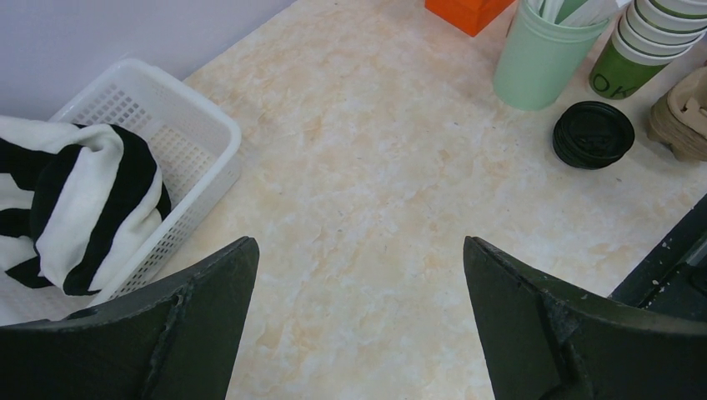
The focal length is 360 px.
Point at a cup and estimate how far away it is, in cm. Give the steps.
Location: (546, 49)
Edge pixels: (505, 44), (575, 68)
Size in the image = √((575 - 505)² + (68 - 44)²) = 74 px
True size ≈ 9.6 cm
Depth = focal length · true size / size in the image = 360 · 9.6 / 74 = 46.7 cm
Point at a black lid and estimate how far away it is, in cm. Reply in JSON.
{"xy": [593, 137], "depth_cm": 48.5}
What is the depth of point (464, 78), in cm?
58.0
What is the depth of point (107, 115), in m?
0.55
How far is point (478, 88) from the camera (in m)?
0.57
